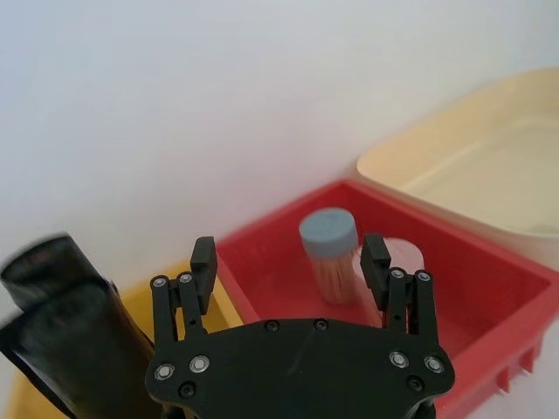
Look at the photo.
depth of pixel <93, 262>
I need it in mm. 304 mm
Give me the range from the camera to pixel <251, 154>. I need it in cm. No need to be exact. 36 cm
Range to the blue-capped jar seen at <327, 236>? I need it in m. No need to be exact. 0.30 m
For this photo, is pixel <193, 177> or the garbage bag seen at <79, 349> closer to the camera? The garbage bag seen at <79, 349>
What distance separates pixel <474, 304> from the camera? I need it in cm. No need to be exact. 28 cm
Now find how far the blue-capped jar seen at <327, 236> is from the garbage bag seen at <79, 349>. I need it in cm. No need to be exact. 20 cm
